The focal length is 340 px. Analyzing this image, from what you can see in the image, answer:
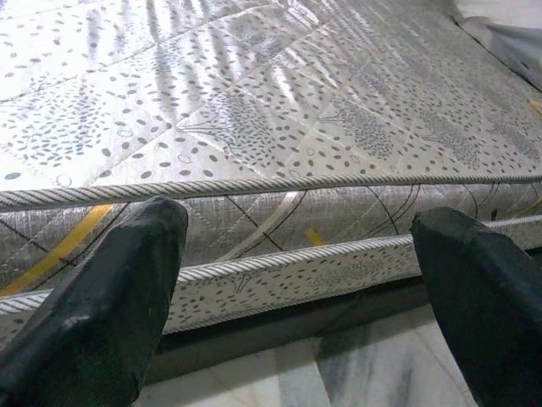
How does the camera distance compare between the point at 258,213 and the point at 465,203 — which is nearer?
the point at 258,213

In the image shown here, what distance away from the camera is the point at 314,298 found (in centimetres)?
44.4

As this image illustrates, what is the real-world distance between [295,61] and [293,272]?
278mm

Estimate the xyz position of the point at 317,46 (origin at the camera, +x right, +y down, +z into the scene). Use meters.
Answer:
(0.065, -0.227, 0.509)

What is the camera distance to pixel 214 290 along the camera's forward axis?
0.311 m

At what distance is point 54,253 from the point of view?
0.715 ft

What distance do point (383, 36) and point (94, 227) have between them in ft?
2.037

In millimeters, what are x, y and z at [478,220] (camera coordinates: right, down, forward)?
(269, 27, 451)

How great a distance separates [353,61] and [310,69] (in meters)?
0.106

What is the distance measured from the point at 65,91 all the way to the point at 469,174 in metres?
0.440

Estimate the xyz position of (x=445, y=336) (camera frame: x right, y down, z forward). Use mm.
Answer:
(42, 34, 85)

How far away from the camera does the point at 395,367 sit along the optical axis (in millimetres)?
699

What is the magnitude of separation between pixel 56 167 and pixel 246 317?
284mm

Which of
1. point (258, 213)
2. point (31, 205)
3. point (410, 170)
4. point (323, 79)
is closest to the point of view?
point (31, 205)

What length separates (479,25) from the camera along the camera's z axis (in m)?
0.901

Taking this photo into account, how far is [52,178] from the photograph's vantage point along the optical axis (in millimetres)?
225

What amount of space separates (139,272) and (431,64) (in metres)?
0.707

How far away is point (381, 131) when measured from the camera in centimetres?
41.0

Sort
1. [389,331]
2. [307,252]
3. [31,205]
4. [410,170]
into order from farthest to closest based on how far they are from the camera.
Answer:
1. [389,331]
2. [410,170]
3. [307,252]
4. [31,205]

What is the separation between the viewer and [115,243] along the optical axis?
6.9 centimetres

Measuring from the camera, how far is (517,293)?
2.39 inches

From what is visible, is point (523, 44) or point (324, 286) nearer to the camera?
point (324, 286)
